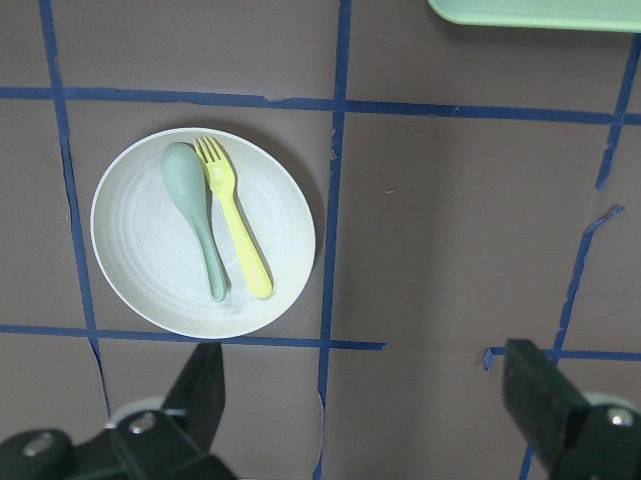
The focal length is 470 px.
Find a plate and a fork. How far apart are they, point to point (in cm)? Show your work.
Plate: at (145, 247), depth ~ 44.5 cm
Fork: at (221, 177), depth ~ 41.1 cm
Difference across the image ~ 10.1 cm
Depth difference = 44.5 - 41.1 = 3.4 cm
Distance = sqrt(difference across the image**2 + depth difference**2) = sqrt(10.1**2 + 3.4**2) = 10.7 cm
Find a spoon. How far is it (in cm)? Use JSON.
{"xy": [183, 175], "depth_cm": 40.0}
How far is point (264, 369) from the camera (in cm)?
49.6
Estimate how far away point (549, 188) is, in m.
0.42
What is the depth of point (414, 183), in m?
0.42
